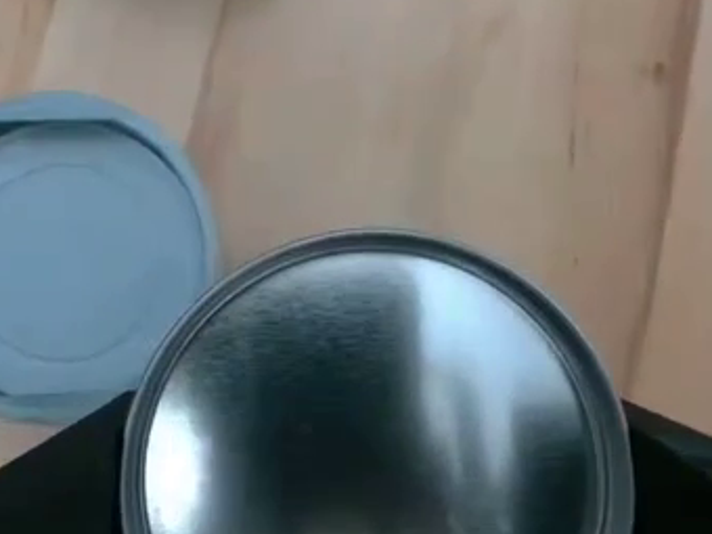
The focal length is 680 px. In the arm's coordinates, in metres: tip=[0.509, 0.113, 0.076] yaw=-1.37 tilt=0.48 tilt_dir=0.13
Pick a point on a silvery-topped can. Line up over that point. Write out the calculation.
Silvery-topped can: at (373, 451)
Where the gripper would land: (372, 414)
Error right in the image ~ -0.002 m
Error up in the image ~ -0.004 m
Image right, in the arm's axes = (cos(yaw), sin(yaw)) = (cos(-1.37), sin(-1.37)) = (0.199, -0.980)
Image up, in the arm's axes = (-sin(yaw), cos(yaw)) = (0.980, 0.199)
Move = error right * image right + error up * image up = -0.002 * (0.199, -0.980) + (-0.004) * (0.980, 0.199) = (-0.004, 0.001) m
Goal = tip + move = (0.509, 0.113) + (-0.004, 0.001) = (0.505, 0.114) m
Length of the move = sqrt((-0.004)**2 + 0.001**2) = 0.004 m
Lined up before moving (within 0.02 m)? 0.004 < 0.02, so yes
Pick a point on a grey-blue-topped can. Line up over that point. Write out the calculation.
Grey-blue-topped can: at (51, 252)
Where the gripper would land: (372, 414)
Error right in the image ~ -0.061 m
Error up in the image ~ 0.031 m
Image right, in the arm's axes = (cos(yaw), sin(yaw)) = (cos(-1.37), sin(-1.37)) = (0.199, -0.980)
Image up, in the arm's axes = (-sin(yaw), cos(yaw)) = (0.980, 0.199)
Move = error right * image right + error up * image up = -0.061 * (0.199, -0.980) + 0.031 * (0.980, 0.199) = (0.018, 0.066) m
Goal = tip + move = (0.509, 0.113) + (0.018, 0.066) = (0.527, 0.179) m
Length of the move = sqrt(0.018**2 + 0.066**2) = 0.068 m
Lined up before moving (within 0.02 m)? 0.068 >= 0.02, so no
